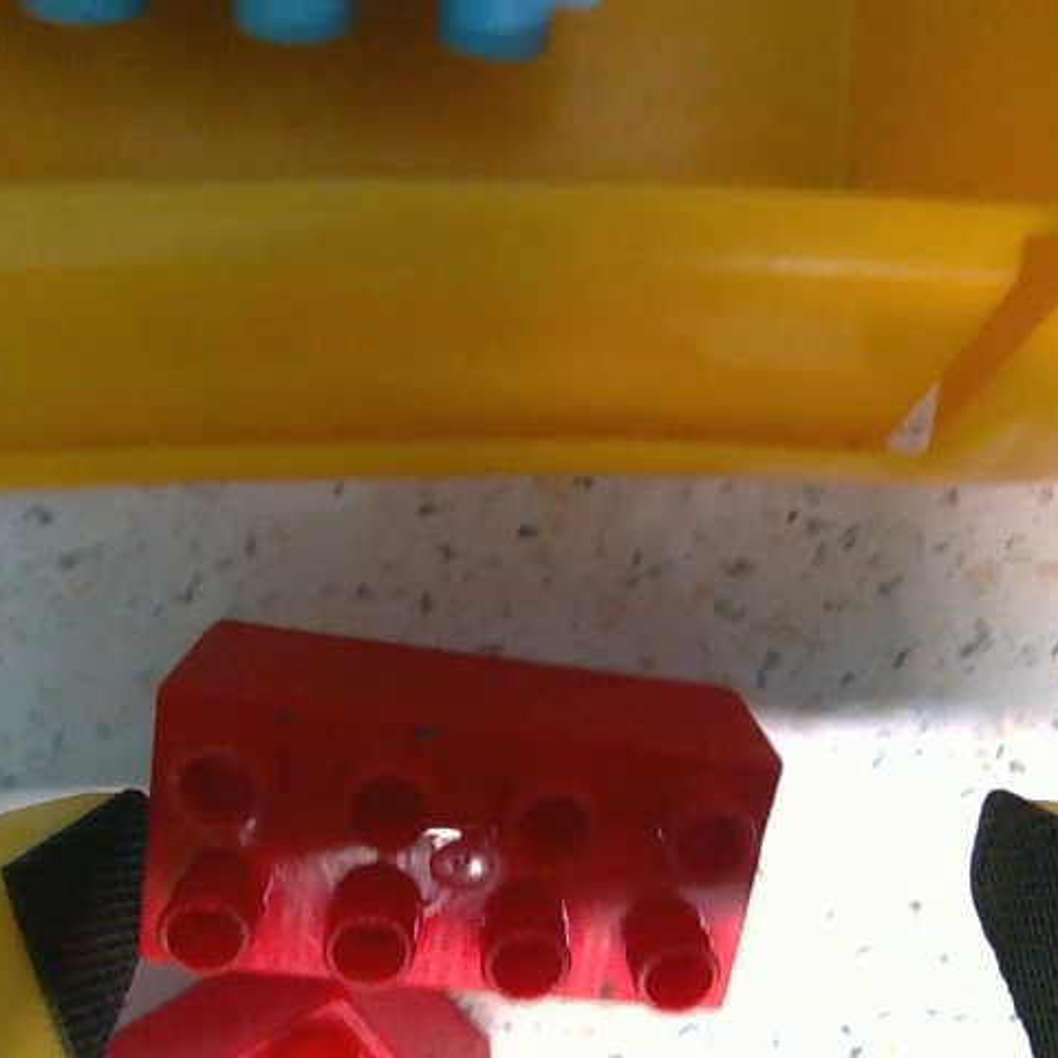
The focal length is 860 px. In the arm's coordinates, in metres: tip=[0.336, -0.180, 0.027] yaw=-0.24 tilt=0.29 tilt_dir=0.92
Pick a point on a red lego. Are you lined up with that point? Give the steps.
Red lego: at (457, 818)
Where the gripper would land: (567, 843)
Offset right in the image ≈ -0.012 m
Offset up in the image ≈ 0.005 m
Image right, in the arm's axes = (cos(yaw), sin(yaw)) = (cos(-0.24), sin(-0.24)) = (0.971, -0.238)
Image up, in the arm's axes = (-sin(yaw), cos(yaw)) = (0.238, 0.971)
Move = offset right × image right + offset up × image up = -0.012 × (0.971, -0.238) + 0.005 × (0.238, 0.971) = (-0.010, 0.008) m
New position = tip + move = (0.336, -0.180) + (-0.010, 0.008) = (0.326, -0.172) m
Length of the move = √((-0.010)² + 0.008²) = 0.013 m
Lined up (within 0.02 m)? 0.013 < 0.02, so yes
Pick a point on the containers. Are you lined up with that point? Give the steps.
Containers: at (514, 289)
Where the gripper would land: (567, 843)
Offset right in the image ≈ -0.007 m
Offset up in the image ≈ 0.056 m
Image right, in the arm's axes = (cos(yaw), sin(yaw)) = (cos(-0.24), sin(-0.24)) = (0.971, -0.238)
Image up, in the arm's axes = (-sin(yaw), cos(yaw)) = (0.238, 0.971)
Move = offset right × image right + offset up × image up = -0.007 × (0.971, -0.238) + 0.056 × (0.238, 0.971) = (0.007, 0.056) m
New position = tip + move = (0.336, -0.180) + (0.007, 0.056) = (0.343, -0.124) m
Length of the move = √(0.007² + 0.056²) = 0.056 m
Lined up (within 0.02 m)? 0.056 ≥ 0.02, so no
